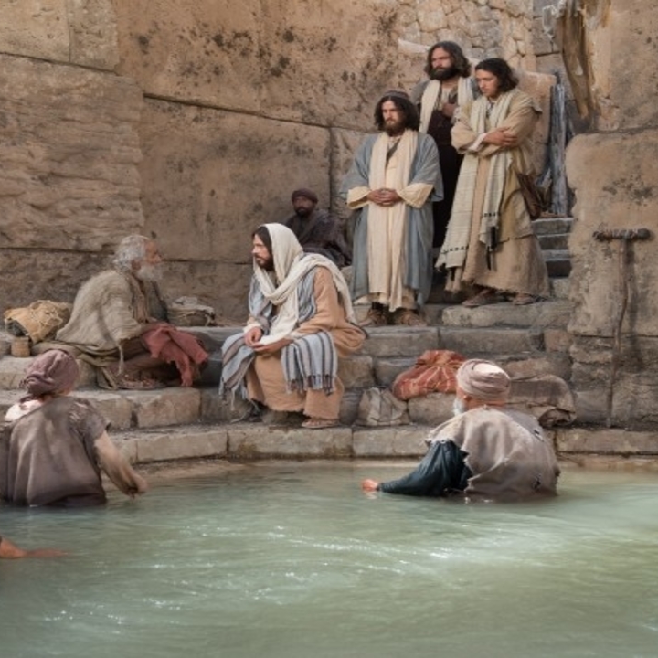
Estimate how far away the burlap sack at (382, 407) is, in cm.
840.6
